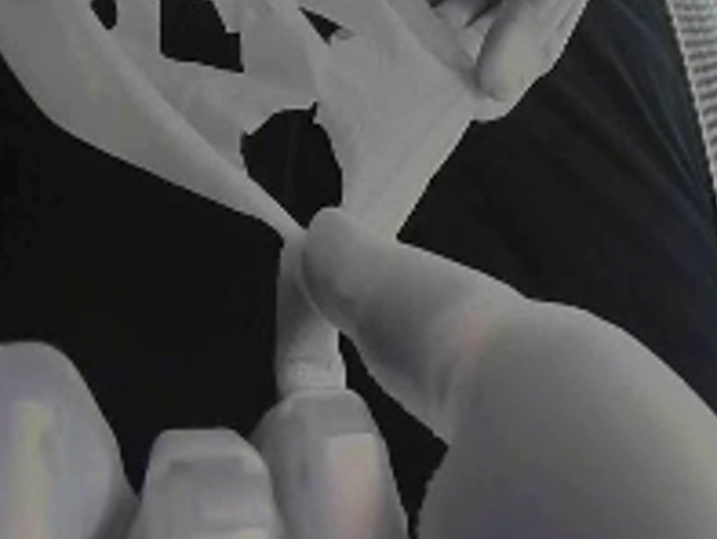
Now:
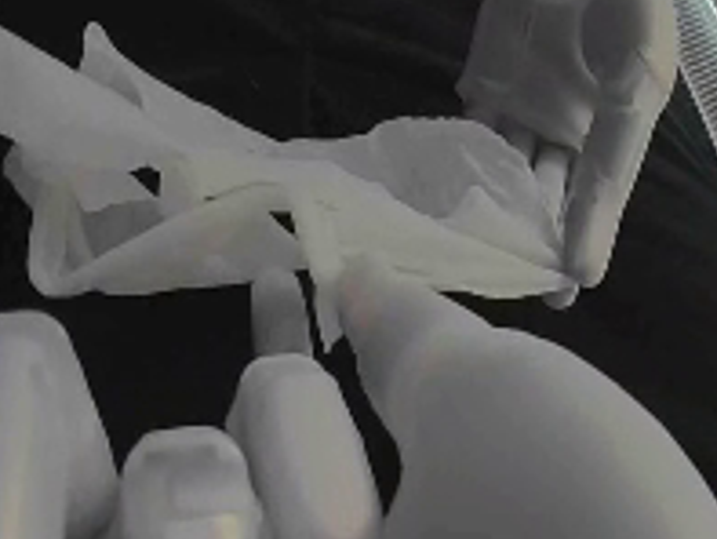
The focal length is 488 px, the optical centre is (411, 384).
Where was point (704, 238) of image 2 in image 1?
[683, 253]
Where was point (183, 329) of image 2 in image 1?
[154, 189]
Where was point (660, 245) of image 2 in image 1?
[639, 245]
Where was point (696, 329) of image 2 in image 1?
[661, 336]
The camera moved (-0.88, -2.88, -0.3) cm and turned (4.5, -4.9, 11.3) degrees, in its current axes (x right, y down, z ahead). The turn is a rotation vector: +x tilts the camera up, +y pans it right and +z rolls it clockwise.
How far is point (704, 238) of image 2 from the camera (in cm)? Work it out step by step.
In image 1: (683, 253)
Lens distortion: too large to triangulate
Depth ≈ 112.3 cm
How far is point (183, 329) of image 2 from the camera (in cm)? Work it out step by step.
In image 1: (154, 189)
Lens distortion: too large to triangulate
Depth ≈ 51.2 cm
